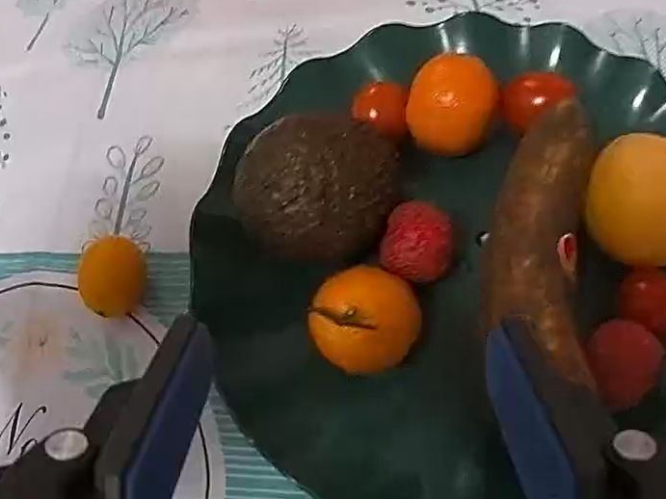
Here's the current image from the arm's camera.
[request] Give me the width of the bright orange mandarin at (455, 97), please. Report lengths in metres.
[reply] 0.037 m
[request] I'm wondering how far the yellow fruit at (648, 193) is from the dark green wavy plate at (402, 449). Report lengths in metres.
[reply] 0.129 m
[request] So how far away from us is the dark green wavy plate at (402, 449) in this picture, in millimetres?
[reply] 192 mm
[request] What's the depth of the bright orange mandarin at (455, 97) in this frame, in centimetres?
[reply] 24.2 cm
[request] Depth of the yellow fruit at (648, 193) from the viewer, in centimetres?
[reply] 19.8 cm
